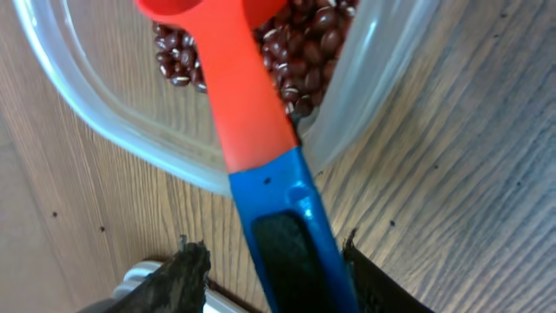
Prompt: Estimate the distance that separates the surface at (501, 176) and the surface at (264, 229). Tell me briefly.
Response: Best guess: 4.2 inches.

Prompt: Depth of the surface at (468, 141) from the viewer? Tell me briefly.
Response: Approximately 4.5 inches.

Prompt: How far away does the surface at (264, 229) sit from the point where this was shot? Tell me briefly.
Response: Looks like 2.5 inches.

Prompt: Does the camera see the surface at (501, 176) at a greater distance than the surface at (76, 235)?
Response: No

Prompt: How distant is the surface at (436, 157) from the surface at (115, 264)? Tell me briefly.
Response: ~14.9 inches

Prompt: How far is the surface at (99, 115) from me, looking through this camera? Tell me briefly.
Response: Somewhere near 3.8 inches.

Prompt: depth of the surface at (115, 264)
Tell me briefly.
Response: It's 13.7 inches away.

